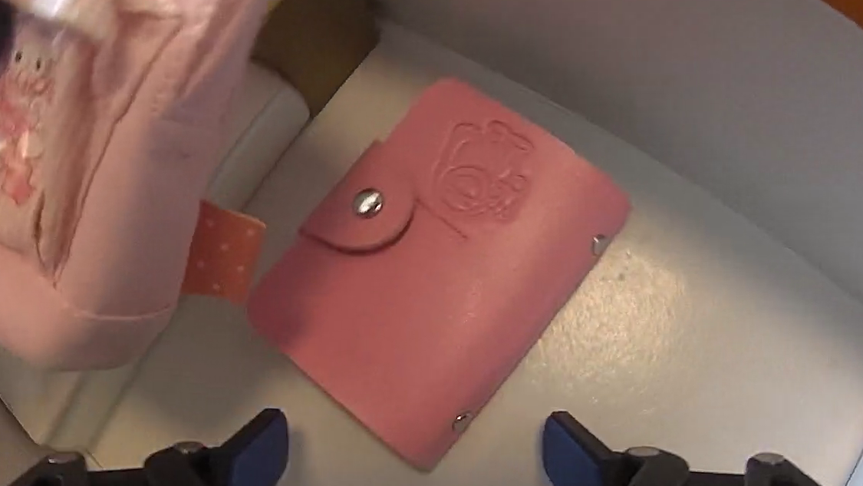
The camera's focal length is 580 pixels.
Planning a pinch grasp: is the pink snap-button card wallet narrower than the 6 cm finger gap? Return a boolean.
False
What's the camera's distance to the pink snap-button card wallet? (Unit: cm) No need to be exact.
17 cm.
